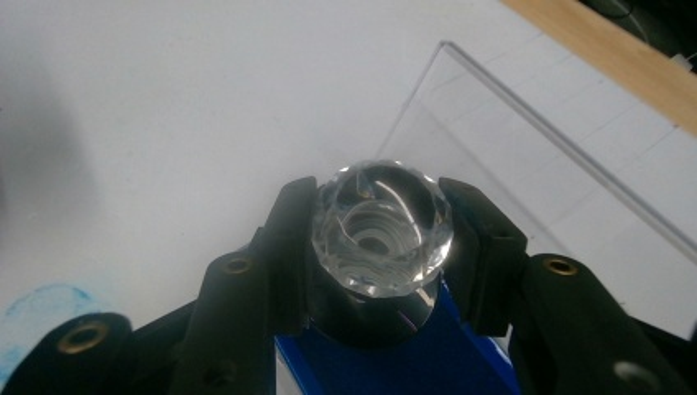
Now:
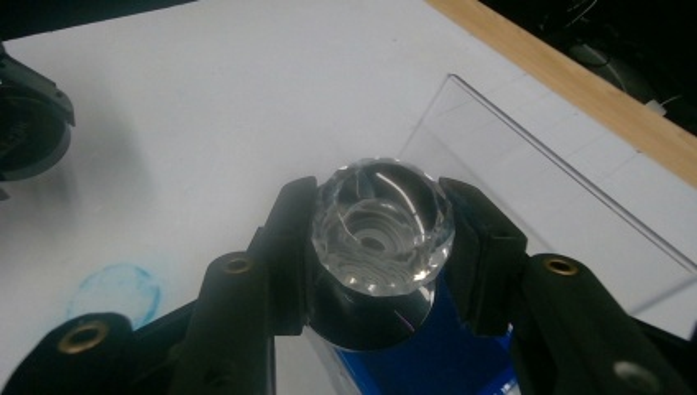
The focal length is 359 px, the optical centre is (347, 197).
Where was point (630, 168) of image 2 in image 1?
[664, 147]
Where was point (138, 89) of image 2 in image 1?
[83, 67]
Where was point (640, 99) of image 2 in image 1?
[664, 53]
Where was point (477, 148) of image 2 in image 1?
[481, 128]
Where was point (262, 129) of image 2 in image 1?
[226, 111]
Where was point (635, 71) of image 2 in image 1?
[661, 21]
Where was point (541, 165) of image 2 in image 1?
[557, 146]
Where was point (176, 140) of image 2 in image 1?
[125, 129]
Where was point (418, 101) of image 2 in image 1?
[412, 71]
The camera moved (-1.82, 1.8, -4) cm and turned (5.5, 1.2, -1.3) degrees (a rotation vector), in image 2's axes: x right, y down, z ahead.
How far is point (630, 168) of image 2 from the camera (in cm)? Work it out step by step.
Same point in image 1: (664, 147)
Lens distortion: small
Without the rotation = (664, 147) rotated by (-5.5, -1.2, 1.3) degrees = (649, 189)
Disparity in y = 189 − 168 = 21 px
Pixels from centre = 189 − 197 = -8 px
Depth = (focal length × move down − pixels from centre × move ahead) / disparity = (359 × 1.8 − (-8) × (-4)) / 21 = (646.2 − 32) / 21 = 614.2 / 21 = 29.2 cm
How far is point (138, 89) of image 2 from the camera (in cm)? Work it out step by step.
Same point in image 1: (83, 67)
Lens distortion: small
Without the rotation = (83, 67) rotated by (-5.5, -1.2, 1.3) degrees = (82, 97)
Disparity in x = 82 − 138 = -56 px
Pixels from centre = 82 − 347 = -265 px
Depth = (focal length × move right − pixels from centre × move ahead) / disparity = (359 × (-1.82) − (-265) × (-4)) / (-56) = (-653.38 − 1060) / (-56) = -1713.38 / (-56) = 30.6 cm
